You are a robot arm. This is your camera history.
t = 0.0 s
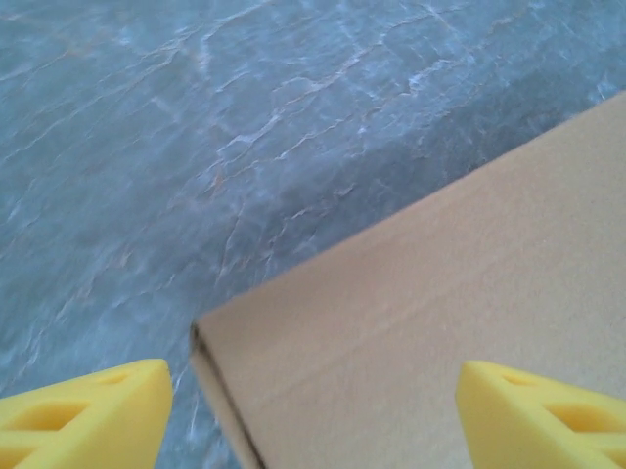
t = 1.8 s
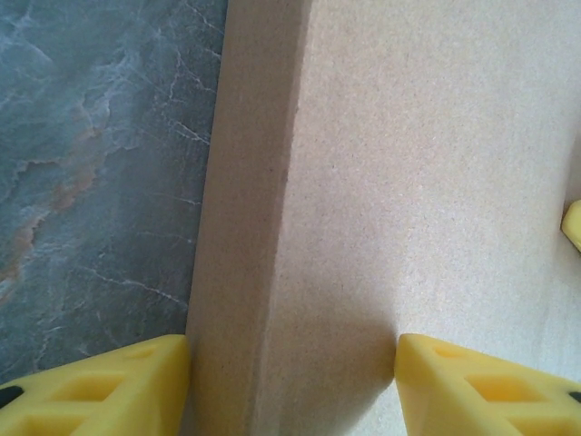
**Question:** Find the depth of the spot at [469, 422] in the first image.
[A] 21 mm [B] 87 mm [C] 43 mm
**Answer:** B

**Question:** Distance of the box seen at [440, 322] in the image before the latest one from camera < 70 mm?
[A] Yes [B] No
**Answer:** B

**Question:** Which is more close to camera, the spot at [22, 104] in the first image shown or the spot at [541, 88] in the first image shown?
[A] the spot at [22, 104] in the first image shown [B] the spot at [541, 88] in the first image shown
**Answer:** A

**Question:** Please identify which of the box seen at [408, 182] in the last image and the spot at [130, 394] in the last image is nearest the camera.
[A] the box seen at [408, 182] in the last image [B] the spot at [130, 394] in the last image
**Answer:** B

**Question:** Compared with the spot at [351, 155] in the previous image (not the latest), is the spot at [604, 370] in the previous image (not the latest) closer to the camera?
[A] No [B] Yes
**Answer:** B

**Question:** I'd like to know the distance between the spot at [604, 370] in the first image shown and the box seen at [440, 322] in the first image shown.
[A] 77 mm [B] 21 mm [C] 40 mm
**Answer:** A

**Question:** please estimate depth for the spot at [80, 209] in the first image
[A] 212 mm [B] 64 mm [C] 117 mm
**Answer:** A

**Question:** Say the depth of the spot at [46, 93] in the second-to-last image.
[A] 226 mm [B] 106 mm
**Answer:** A

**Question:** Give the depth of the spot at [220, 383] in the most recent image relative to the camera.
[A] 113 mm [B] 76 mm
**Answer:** B

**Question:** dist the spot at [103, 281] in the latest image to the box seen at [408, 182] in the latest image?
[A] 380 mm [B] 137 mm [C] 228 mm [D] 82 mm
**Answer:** D

